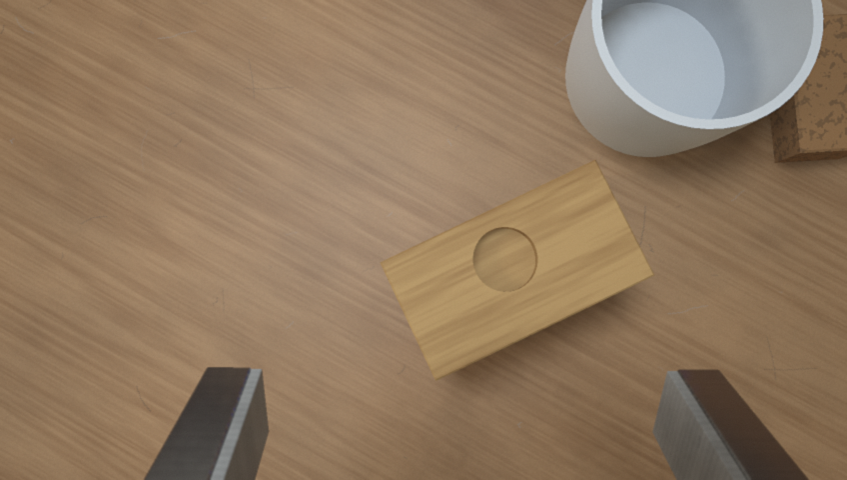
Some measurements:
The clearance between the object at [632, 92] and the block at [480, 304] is 2 cm.
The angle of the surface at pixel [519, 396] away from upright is 90°.
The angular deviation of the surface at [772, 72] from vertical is 2°.
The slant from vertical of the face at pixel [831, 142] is 90°.
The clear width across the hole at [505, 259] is 2 cm.
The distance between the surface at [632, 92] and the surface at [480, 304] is 8 cm.
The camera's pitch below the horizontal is 85°.
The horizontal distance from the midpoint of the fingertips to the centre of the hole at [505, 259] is 3 cm.
